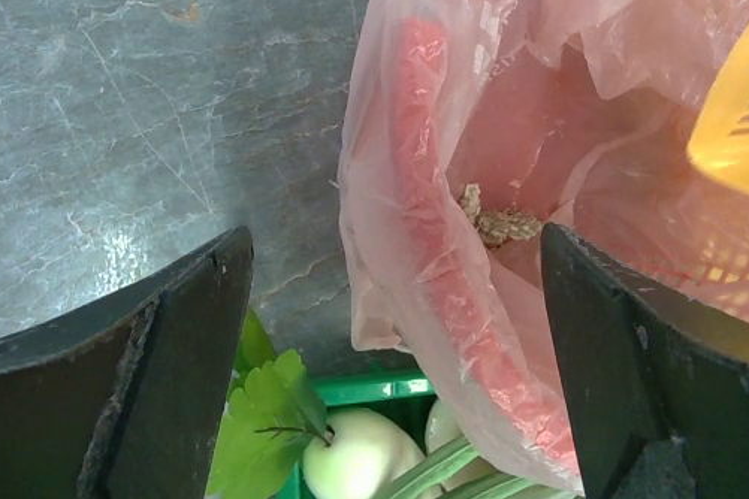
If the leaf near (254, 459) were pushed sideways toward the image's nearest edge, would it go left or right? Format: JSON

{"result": "left"}

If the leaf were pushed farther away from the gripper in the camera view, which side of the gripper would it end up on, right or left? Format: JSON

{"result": "left"}

